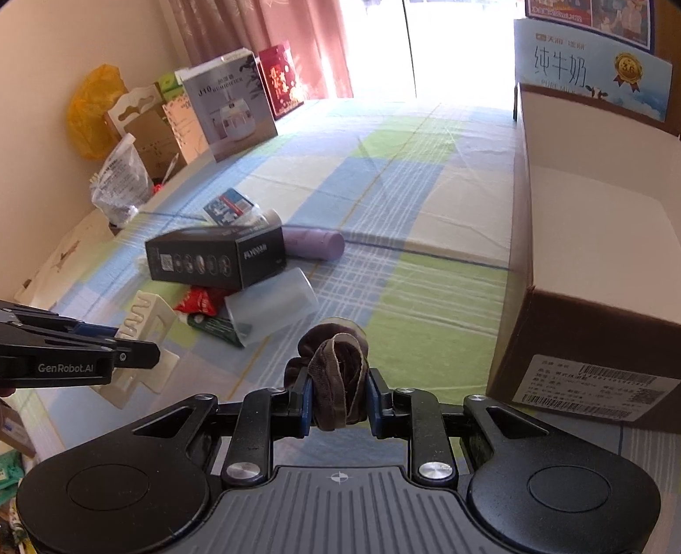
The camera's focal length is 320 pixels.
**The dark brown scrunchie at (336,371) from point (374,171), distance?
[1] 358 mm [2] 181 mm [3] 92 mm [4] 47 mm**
1

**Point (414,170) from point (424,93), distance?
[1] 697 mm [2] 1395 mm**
2

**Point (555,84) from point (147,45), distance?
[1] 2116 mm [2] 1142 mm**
1

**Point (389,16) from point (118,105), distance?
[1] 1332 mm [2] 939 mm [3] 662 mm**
1

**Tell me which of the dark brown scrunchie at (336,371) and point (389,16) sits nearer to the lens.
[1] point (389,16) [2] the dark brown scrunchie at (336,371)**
2

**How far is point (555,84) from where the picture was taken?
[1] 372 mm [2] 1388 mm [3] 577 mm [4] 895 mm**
1

